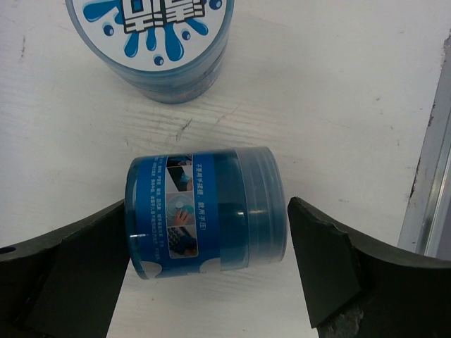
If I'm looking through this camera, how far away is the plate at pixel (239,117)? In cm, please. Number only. No plate in view.
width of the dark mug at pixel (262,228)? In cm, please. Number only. No dark mug in view.
